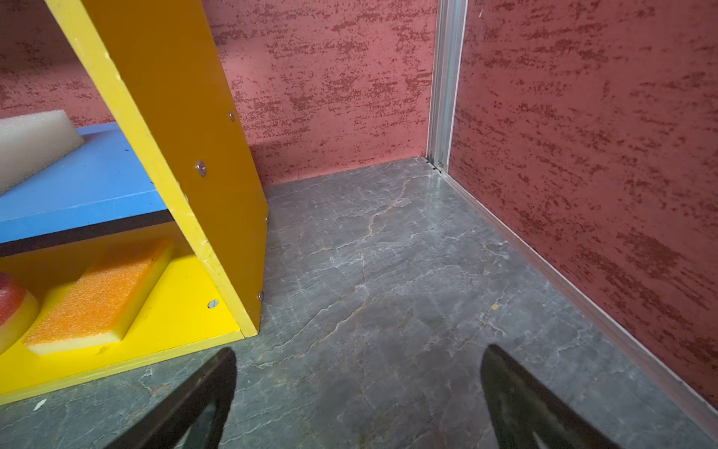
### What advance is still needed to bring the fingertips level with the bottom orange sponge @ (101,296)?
The approach depth from the fingertips to the bottom orange sponge @ (101,296) is about 0.121m.

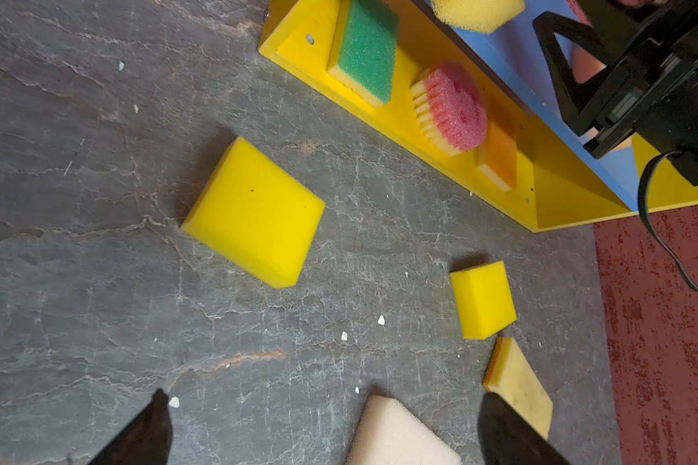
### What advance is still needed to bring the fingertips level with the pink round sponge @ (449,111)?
The approach depth from the fingertips to the pink round sponge @ (449,111) is about 0.352m.

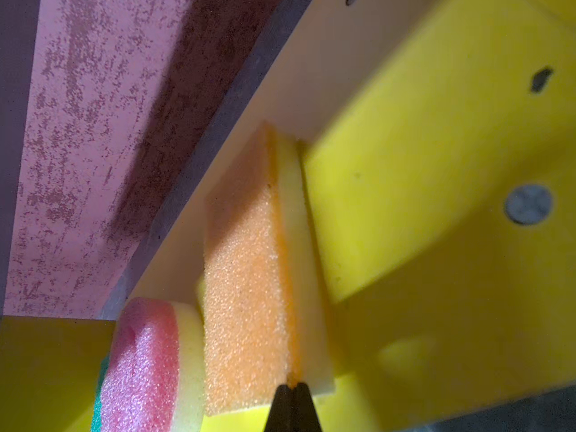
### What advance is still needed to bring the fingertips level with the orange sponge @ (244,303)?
The approach depth from the fingertips to the orange sponge @ (244,303) is about 0.043m.

